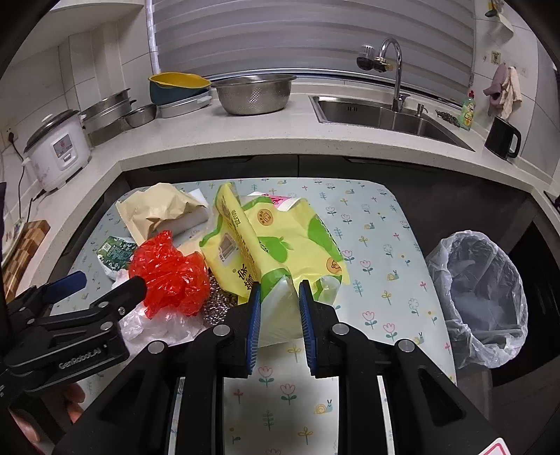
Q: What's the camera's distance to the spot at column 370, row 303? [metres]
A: 0.245 m
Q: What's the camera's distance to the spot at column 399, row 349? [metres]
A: 0.062 m
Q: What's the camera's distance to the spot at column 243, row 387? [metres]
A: 0.186 m
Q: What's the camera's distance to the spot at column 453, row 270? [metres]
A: 0.372 m
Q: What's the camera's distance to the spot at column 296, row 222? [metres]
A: 0.179 m
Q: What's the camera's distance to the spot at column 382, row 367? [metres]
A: 0.063 m
